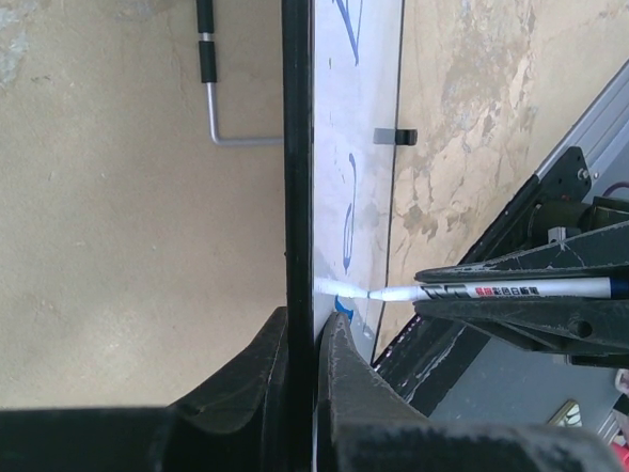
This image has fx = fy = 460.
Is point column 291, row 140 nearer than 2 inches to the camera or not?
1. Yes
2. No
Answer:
2
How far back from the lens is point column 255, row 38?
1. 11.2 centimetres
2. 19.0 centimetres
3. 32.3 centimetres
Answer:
3
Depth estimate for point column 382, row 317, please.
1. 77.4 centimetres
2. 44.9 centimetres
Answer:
2
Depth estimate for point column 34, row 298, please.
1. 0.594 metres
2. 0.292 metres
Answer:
2
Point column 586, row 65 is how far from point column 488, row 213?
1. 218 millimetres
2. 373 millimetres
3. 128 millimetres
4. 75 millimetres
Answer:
1
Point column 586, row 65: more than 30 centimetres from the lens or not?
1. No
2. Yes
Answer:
2
